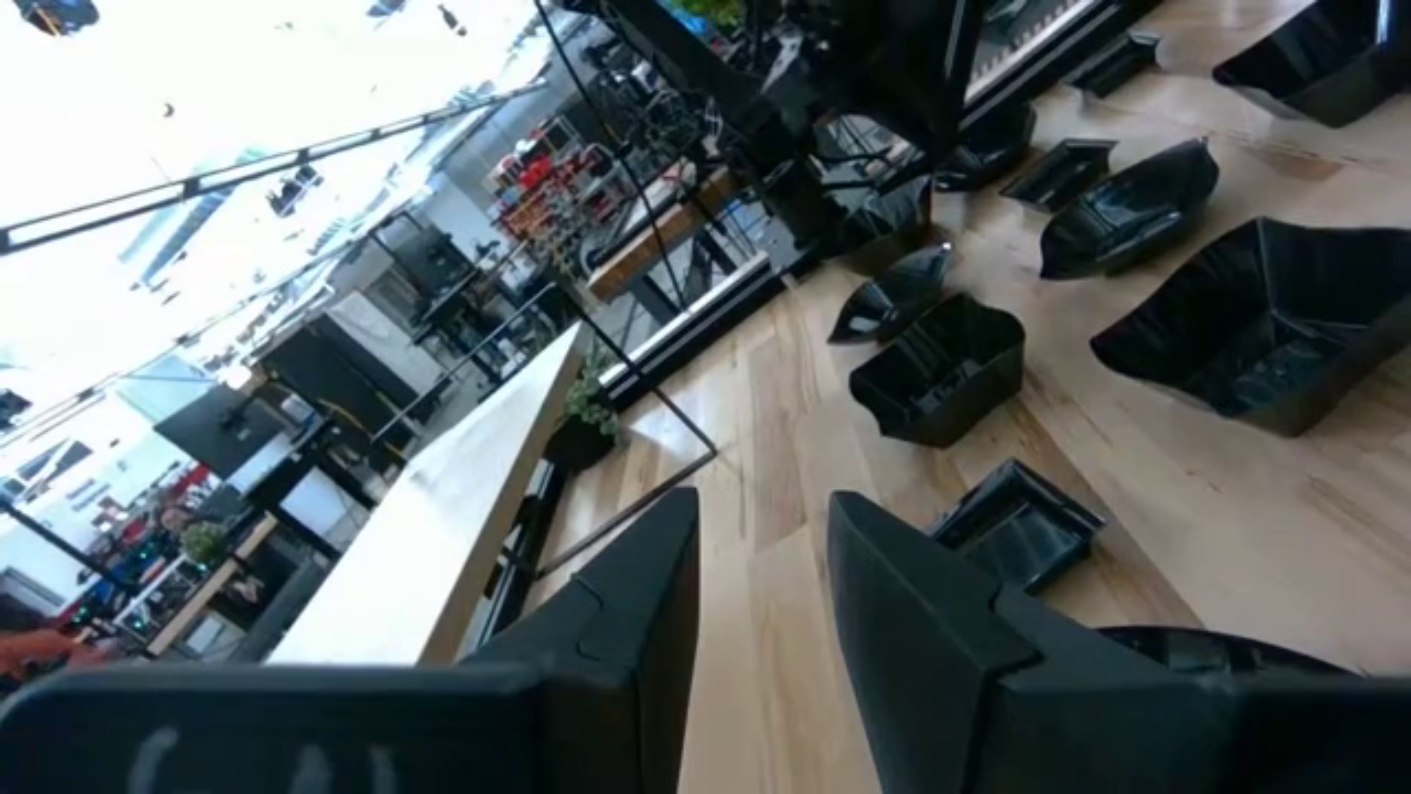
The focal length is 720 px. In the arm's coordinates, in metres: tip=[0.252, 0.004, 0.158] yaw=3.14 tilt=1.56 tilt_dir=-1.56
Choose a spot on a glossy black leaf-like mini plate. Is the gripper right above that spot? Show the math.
Glossy black leaf-like mini plate: pixel (1129, 219)
Where the gripper would land: below the picture
Offset right in the picture ≈ 0.187 m
Offset up in the picture ≈ 0.331 m
Picture right, in the arm's axes = (cos(yaw), sin(yaw)) = (cos(3.14), sin(3.14)) = (-1.000, 0.002)
Picture up, in the arm's axes = (-sin(yaw), cos(yaw)) = (-0.002, -1.000)
Move = offset right × picture right + offset up × picture up = 0.187 × (-1.000, 0.002) + 0.331 × (-0.002, -1.000) = (-0.188, -0.331) m
Goal = tip + move = (0.252, 0.004) + (-0.188, -0.331) = (0.064, -0.327) m
Distance to move = √((-0.188)² + (-0.331)²) = 0.381 m
Lined up (within 0.02 m)? 0.381 ≥ 0.02, so no
